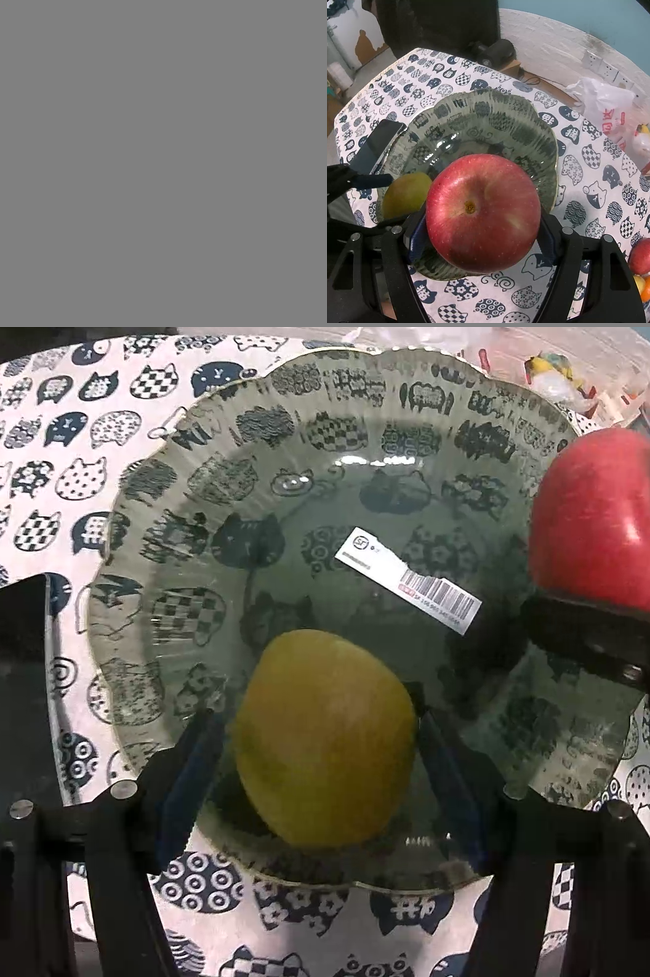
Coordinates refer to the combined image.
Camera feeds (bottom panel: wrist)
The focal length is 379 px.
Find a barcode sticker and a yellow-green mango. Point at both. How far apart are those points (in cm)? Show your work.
Barcode sticker: at (407, 581), depth ≈ 18.4 cm
Yellow-green mango: at (324, 737), depth ≈ 10.6 cm
Gap in the image plane ≈ 6.8 cm
Depth gap = 18.4 − 10.6 = 7.8 cm
Straight-line distance = √(gap in the image plane² + depth gap²) = √(6.8² + 7.8²) = 10.3 cm
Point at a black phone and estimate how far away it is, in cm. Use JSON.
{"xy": [4, 694], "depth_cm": 14.6}
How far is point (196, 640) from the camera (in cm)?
18.4
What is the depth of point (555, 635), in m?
0.086
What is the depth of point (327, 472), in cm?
21.4
